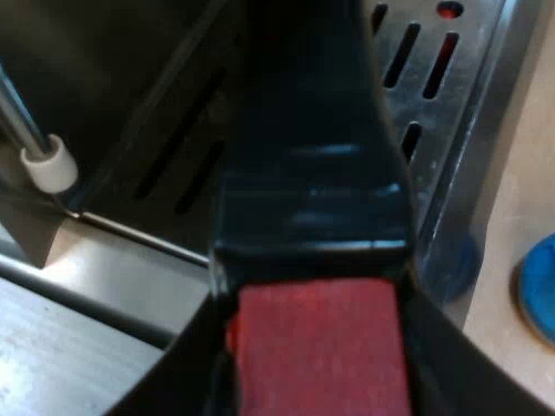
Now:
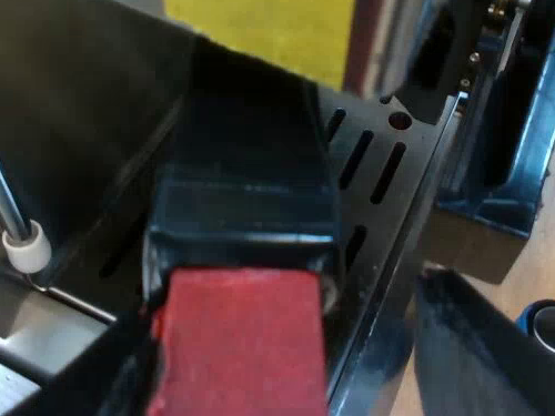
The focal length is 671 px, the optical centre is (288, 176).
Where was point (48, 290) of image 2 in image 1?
[82, 215]
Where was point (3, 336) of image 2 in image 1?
[39, 266]
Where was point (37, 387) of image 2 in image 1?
[80, 317]
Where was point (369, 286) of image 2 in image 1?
[428, 187]
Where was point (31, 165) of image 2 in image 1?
[42, 72]
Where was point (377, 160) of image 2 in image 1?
[427, 53]
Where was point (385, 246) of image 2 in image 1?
[444, 143]
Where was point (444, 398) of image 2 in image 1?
on the gripper
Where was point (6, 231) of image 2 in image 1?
[24, 147]
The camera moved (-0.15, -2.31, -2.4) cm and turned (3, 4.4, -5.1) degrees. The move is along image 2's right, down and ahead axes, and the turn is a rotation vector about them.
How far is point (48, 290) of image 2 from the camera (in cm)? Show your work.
Same point in image 1: (82, 215)
Lens distortion: small
Without the rotation = (82, 215) rotated by (-3, -4.4, 5.1) degrees = (19, 230)
Shift in y = 230 − 290 = -60 px
Pixels from centre = 230 − 176 = 54 px
Depth = (focal length × move down − pixels from centre × move ahead) ÷ shift = (671 × (-2.31) − 54 × (-2.4)) ÷ (-60) = (-1550.01 − (-129.6)) ÷ (-60) = -1420.41 ÷ (-60) = 23.7 cm
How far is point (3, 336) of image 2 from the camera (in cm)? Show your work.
Same point in image 1: (39, 266)
Lens distortion: small
Without the rotation = (39, 266) rotated by (-3, -4.4, 5.1) degrees = (-33, 280)
Shift in y = 280 − 336 = -56 px
Pixels from centre = 280 − 176 = 104 px
Depth = (focal length × move down − pixels from centre × move ahead) ÷ shift = (671 × (-2.31) − 104 × (-2.4)) ÷ (-56) = (-1550.01 − (-249.6)) ÷ (-56) = -1300.41 ÷ (-56) = 23.2 cm
